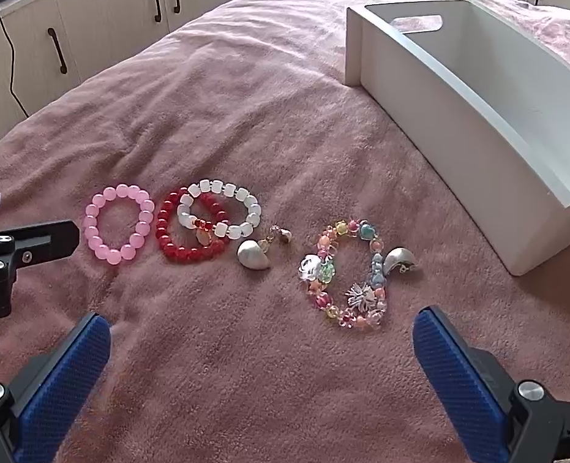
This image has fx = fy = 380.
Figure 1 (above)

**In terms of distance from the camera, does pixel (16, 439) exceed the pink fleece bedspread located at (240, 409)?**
No

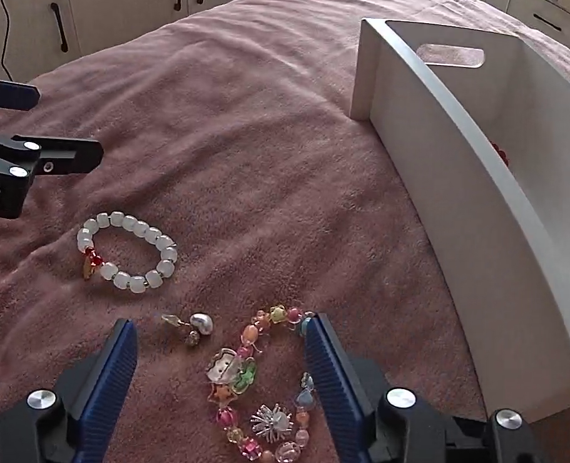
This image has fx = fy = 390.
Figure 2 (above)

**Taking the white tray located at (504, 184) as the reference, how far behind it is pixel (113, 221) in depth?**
It's 8.3 cm deeper.

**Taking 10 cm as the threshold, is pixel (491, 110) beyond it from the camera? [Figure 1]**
Yes

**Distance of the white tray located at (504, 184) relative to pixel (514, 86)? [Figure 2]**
Approximately 23.6 cm.

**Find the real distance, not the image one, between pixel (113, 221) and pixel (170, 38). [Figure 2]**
approx 28.5 cm

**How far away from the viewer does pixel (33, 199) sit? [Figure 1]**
I'd estimate 29.2 cm.

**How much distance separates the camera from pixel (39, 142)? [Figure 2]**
14.3 cm or so.

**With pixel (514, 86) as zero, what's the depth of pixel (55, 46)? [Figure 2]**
Roughly 37.6 cm farther from the camera.

